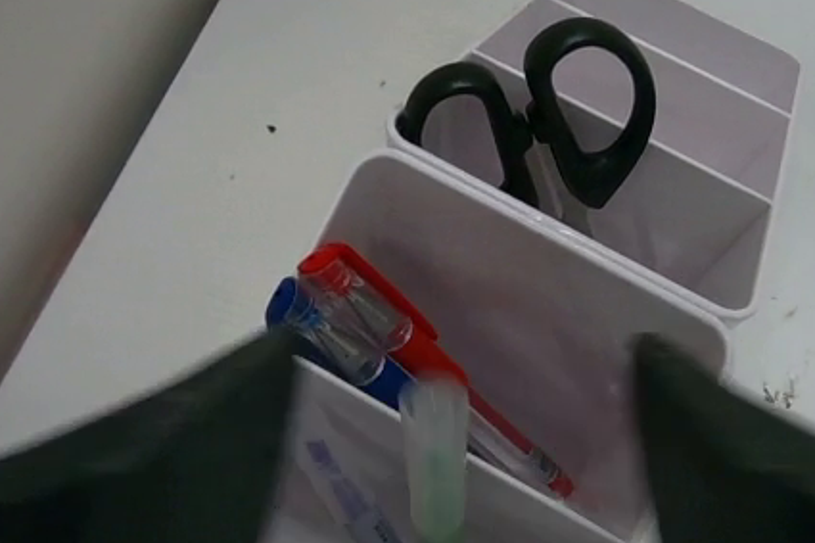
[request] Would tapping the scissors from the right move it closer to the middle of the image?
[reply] yes
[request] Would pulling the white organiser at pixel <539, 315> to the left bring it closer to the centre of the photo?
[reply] yes
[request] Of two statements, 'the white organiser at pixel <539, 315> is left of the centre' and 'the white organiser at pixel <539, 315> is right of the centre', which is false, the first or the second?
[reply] the first
